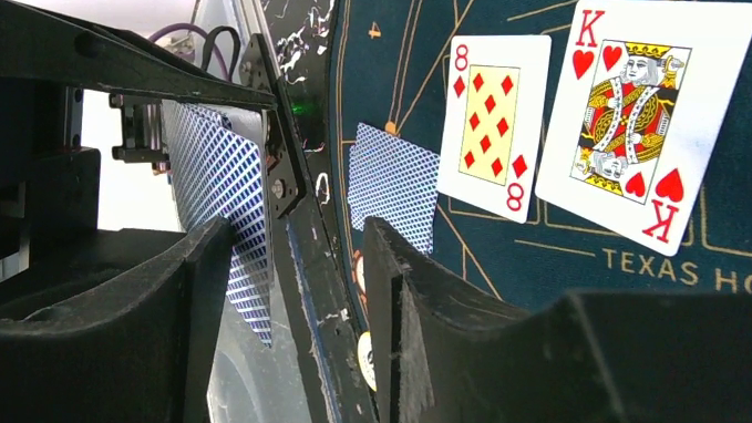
Need the face-up card @ x=656, y=51's length. Answer in inches. Tell me briefly.
Measured end to end, the face-up card @ x=656, y=51 is approximately 3.4 in.
Is the face-up card @ x=656, y=51 small enough across to fit a 2 in opening? (Y/N)
N
please estimate depth for the face-up card @ x=656, y=51
Answer in inches. Tell me briefly.
The face-up card @ x=656, y=51 has a depth from the camera of 6.7 in.
